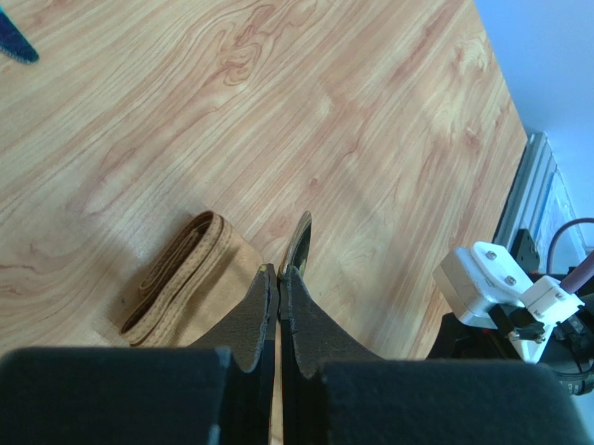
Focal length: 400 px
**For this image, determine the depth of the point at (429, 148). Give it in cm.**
The camera is 43.5 cm from the point at (429, 148).

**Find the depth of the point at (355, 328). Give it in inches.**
The camera is 13.1 in from the point at (355, 328).

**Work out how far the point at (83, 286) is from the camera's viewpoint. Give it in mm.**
The camera is 197 mm from the point at (83, 286).

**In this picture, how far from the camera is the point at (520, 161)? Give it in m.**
Around 0.639 m.

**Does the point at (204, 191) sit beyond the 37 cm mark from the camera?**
no

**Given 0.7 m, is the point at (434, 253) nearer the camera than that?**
yes

